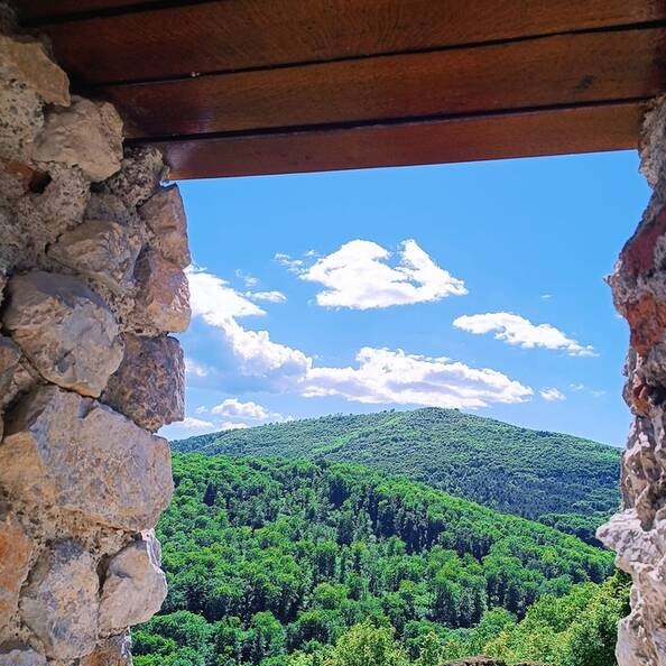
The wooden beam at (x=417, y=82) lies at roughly 117 cm from the camera.
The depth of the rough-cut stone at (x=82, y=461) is 123 cm.
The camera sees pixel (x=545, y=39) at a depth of 109 cm.
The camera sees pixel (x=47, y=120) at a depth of 120 cm.
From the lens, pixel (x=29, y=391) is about 118 cm away.
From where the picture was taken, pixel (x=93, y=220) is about 129 cm away.
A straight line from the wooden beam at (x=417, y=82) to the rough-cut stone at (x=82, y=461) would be 78 cm long.
